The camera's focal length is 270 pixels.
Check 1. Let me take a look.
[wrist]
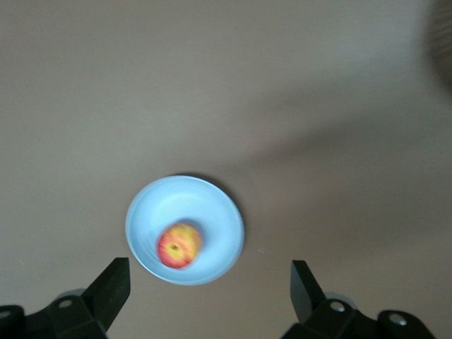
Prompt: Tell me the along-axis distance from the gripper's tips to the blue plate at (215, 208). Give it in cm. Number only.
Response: 31.2

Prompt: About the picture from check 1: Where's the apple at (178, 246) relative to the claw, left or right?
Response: left

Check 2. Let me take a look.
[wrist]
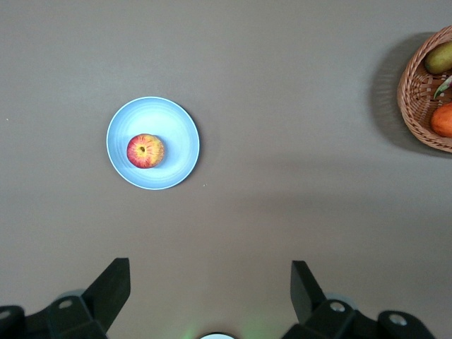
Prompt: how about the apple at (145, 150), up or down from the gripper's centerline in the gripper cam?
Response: up

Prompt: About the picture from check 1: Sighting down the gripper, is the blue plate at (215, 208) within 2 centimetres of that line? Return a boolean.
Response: false

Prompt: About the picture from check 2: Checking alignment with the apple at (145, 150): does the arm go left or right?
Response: left

